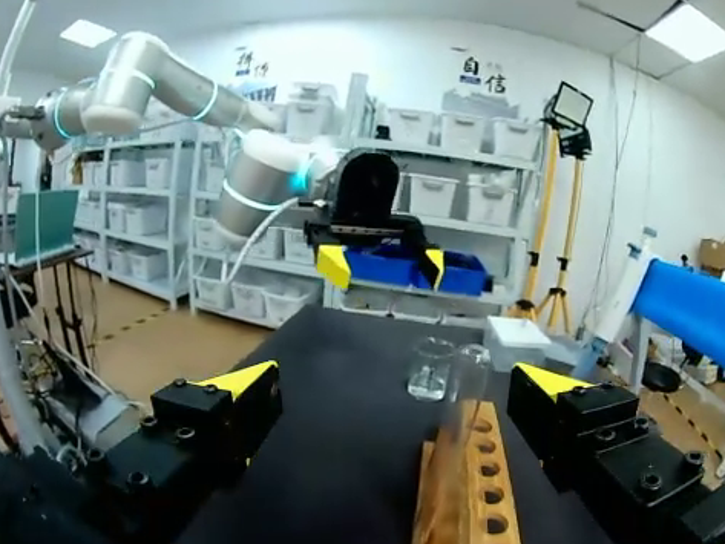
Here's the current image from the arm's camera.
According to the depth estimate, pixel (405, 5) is 1.89 metres from the camera.
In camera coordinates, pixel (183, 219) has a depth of 2.41 metres.
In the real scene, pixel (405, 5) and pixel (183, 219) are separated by 2.51 metres, point to point.
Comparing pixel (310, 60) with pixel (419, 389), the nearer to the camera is pixel (419, 389).
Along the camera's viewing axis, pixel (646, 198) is 1.89 metres out.
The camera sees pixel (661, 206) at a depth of 1.86 metres.
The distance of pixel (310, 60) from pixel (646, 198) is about 3.10 metres.
